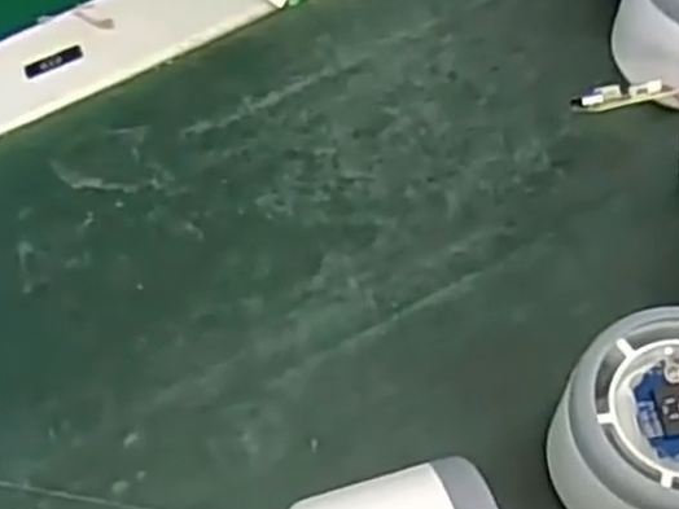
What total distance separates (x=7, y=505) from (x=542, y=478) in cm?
16.9

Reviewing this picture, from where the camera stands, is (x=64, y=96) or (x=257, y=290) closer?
(x=257, y=290)

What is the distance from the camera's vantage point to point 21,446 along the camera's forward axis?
1.028ft

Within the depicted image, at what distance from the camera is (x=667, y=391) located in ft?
0.878

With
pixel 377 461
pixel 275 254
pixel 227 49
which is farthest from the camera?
pixel 227 49

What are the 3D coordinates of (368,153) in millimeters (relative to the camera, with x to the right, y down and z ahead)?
(10, -37, 366)

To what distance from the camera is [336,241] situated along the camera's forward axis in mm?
348

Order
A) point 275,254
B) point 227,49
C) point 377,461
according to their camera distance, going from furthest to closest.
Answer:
point 227,49 → point 275,254 → point 377,461

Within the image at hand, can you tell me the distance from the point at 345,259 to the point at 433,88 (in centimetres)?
8.0

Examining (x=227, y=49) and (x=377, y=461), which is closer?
(x=377, y=461)

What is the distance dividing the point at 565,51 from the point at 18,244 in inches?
8.55

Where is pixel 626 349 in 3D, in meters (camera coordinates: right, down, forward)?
(0.079, 0.026, 0.273)

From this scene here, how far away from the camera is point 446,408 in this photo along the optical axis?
1.037 feet

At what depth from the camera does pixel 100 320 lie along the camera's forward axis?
1.097 feet

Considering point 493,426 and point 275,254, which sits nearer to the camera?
point 493,426

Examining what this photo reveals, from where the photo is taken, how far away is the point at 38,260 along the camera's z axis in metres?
0.346

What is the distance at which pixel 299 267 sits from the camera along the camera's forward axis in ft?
1.127

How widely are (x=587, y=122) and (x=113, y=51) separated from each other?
18.4 cm

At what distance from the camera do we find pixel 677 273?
1.108 feet

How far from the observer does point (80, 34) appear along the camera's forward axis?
1.283 ft

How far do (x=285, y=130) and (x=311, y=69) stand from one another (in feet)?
0.097

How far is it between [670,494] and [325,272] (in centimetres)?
14.0

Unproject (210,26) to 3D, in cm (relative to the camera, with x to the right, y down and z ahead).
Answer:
(-5.2, -9.0, 39.4)
